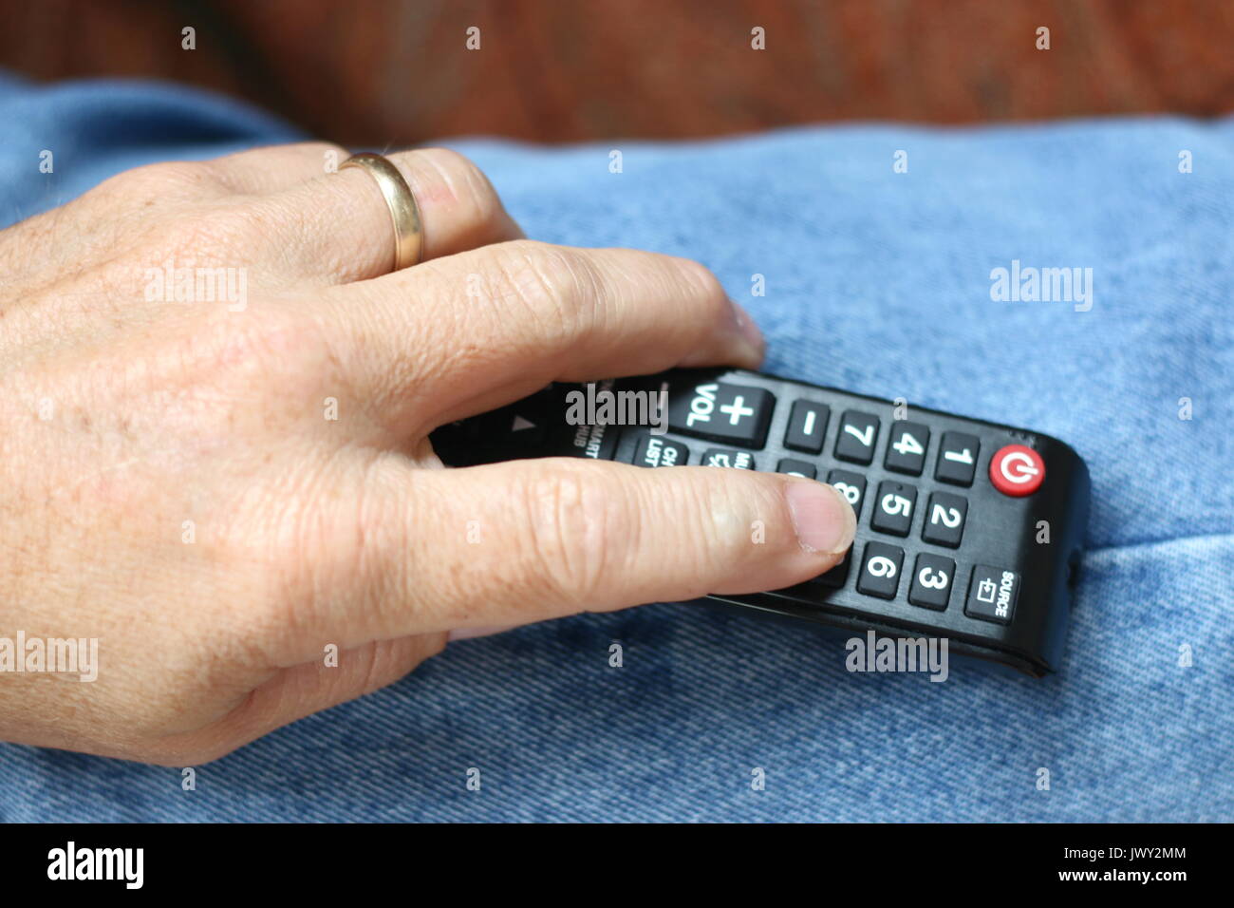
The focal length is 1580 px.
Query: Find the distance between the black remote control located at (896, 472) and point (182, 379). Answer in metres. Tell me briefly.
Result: I'd say 0.127 meters.
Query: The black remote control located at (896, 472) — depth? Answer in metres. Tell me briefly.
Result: Roughly 0.287 meters.
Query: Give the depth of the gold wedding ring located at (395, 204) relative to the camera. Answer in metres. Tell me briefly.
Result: Somewhere near 0.281 meters.
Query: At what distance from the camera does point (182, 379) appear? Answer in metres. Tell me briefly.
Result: That's 0.261 meters.
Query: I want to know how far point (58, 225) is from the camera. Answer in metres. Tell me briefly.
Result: Roughly 0.291 meters from the viewpoint.
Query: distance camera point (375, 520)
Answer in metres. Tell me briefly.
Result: Close to 0.255 meters.
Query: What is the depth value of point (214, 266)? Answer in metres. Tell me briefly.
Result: Approximately 0.272 meters.
